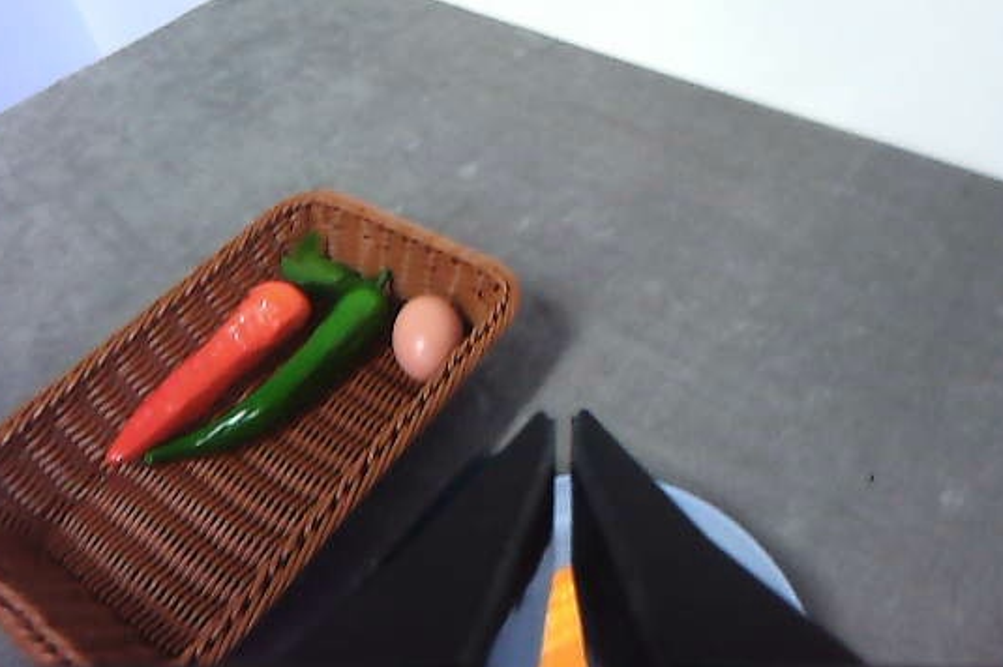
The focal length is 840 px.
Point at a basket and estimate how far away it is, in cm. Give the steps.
Pixel: (124, 564)
Edges: (15, 638), (412, 223)
Apparent size = √((412 - 15)² + (638 - 223)²) = 574 px
Physical size ≈ 29.6 cm
Depth = focal length × physical size / apparent size = 840 × 29.6 / 574 = 43.3 cm
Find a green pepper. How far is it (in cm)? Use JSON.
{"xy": [359, 319], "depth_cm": 52.4}
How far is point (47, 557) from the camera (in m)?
0.448
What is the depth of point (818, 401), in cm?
50.9
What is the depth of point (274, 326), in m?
0.522
